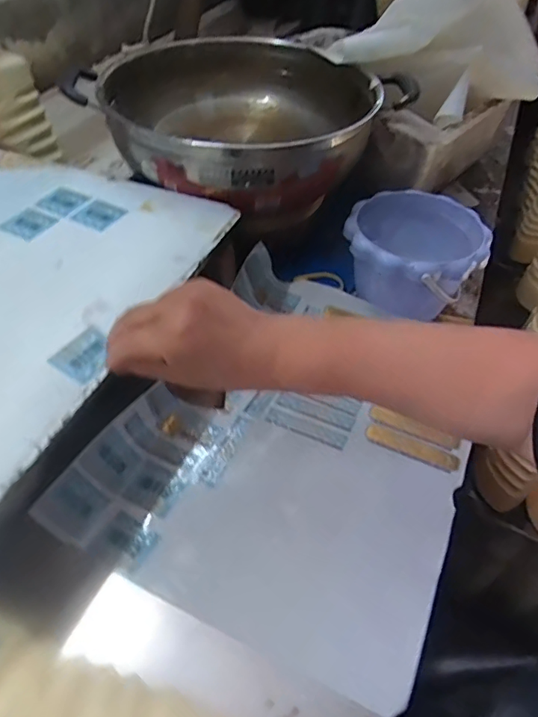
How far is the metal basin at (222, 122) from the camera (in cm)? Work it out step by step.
Endpoints: (66, 74), (324, 200)
True size: about 35.1 cm
Apparent size = sqrt((324 - 66)^2 + (200 - 74)^2) = 287 px
Focal length: about 530 px
Distance = focal length * true size / apparent size = 530 * 35.1 / 287 = 64.8 cm
